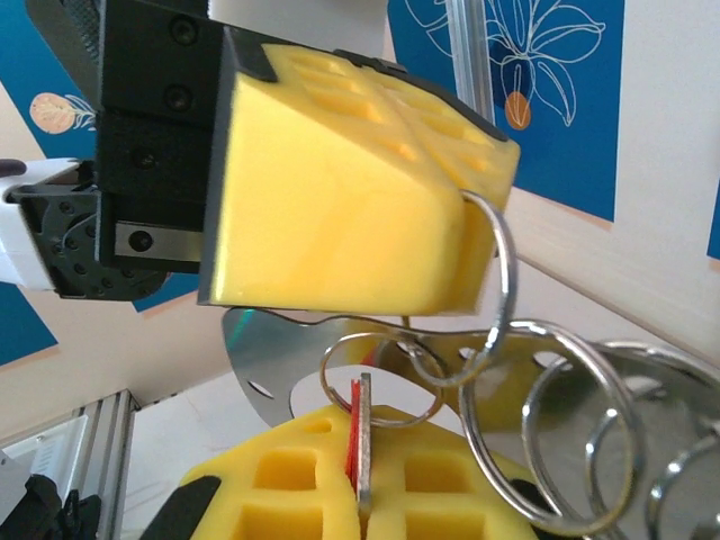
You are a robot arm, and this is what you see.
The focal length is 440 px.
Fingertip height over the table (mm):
372
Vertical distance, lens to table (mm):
446
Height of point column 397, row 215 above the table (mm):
425
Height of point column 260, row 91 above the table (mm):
441
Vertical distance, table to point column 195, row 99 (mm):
438
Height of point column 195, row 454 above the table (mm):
0
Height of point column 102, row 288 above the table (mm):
367
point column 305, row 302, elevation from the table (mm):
415
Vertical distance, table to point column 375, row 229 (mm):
424
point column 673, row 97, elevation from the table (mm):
299
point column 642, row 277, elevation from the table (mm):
66
